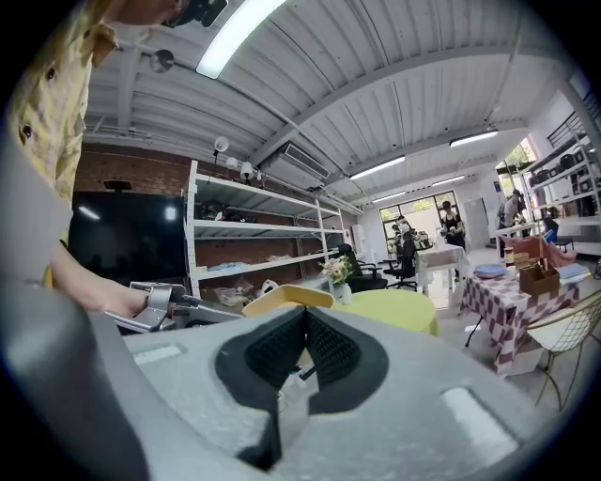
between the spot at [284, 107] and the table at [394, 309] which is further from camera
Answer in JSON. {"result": "spot at [284, 107]"}
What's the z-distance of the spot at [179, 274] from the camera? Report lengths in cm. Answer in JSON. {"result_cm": 113.6}
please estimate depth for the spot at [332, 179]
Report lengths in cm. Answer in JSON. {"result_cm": 369.0}
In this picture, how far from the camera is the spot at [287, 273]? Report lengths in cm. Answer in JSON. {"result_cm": 273.1}
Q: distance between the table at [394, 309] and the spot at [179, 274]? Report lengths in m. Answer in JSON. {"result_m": 1.789}
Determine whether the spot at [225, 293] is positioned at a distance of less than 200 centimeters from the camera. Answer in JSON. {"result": true}
